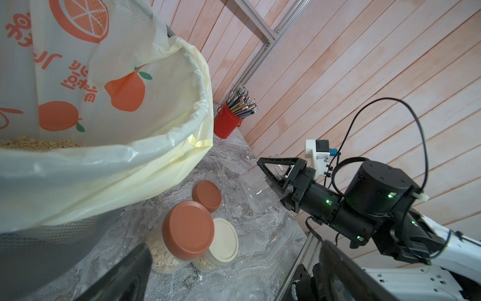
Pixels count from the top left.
* **fingertip-to-cream orange-print liner at (x=81, y=16) lateral offset:** 171 millimetres to the left
* **Euclidean distance to the terracotta lid at (x=188, y=226) from fingertips:** 186 millimetres
* **the jar at (x=221, y=253) separation from fingertips:** 246 millimetres
* **hand-cam up/down offset from the gripper axis to the cream orange-print liner at (x=81, y=16):** 131 millimetres up
* **forward gap from the gripper tips along the approach axis to the cream orange-print liner at (x=81, y=16):** 167 millimetres
